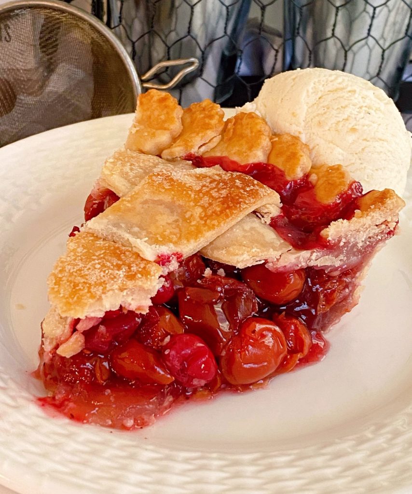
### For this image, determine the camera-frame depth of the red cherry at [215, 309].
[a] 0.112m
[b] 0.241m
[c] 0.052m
[b]

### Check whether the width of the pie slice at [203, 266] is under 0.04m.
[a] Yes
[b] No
[b]

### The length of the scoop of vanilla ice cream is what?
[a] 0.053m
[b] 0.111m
[a]

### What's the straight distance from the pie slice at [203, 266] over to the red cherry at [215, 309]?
0.014m

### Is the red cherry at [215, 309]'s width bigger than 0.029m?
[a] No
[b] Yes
[a]

